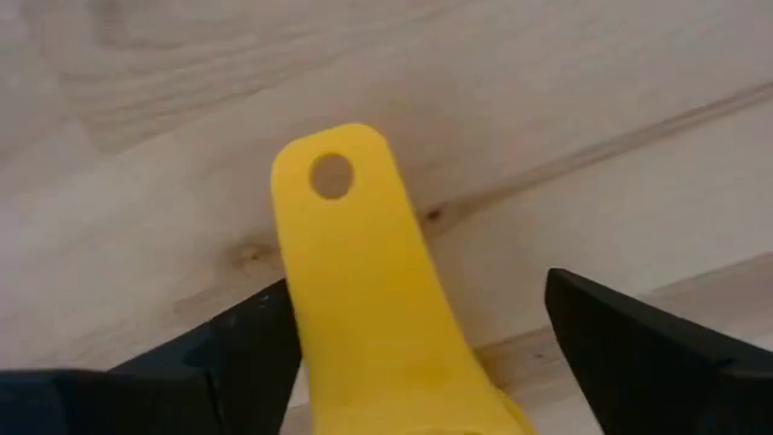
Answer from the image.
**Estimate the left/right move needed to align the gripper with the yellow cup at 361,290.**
Left: 16 millimetres

